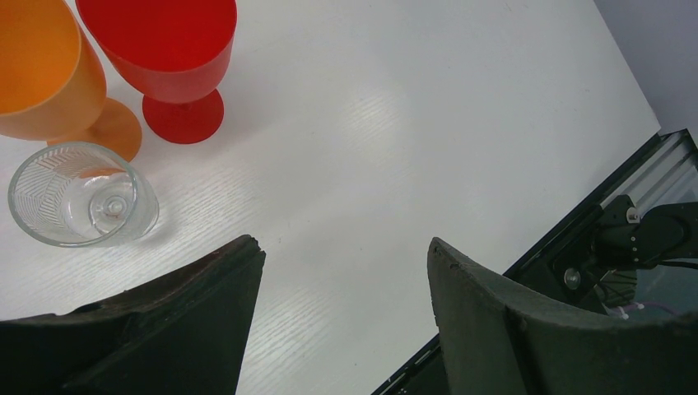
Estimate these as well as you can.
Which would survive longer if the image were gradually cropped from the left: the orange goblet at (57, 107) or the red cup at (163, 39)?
The red cup
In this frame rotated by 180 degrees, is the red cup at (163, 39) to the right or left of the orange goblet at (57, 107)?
Left
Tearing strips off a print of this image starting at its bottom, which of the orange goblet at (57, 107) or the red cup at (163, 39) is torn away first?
The orange goblet
